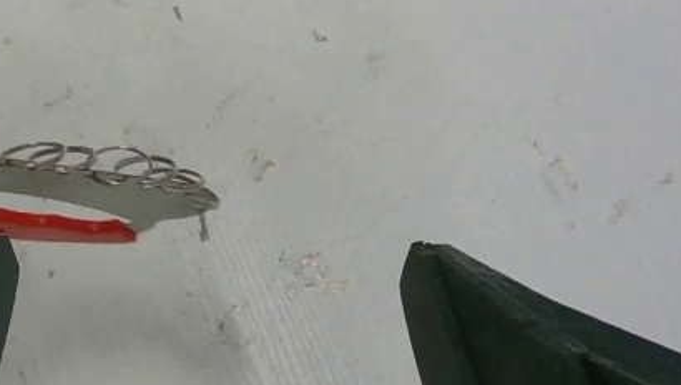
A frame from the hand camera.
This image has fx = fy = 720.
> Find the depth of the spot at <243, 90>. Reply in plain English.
The spot at <243, 90> is at a depth of 0.426 m.
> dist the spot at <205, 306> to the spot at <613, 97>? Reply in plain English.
In the real scene, the spot at <205, 306> and the spot at <613, 97> are separated by 0.258 m, point to point.
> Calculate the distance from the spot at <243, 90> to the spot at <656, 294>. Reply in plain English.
A straight line from the spot at <243, 90> to the spot at <656, 294> would be 0.242 m long.
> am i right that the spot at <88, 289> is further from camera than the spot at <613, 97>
No
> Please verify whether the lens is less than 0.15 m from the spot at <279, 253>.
No
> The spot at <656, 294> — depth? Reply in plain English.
The distance from the camera to the spot at <656, 294> is 0.384 m.
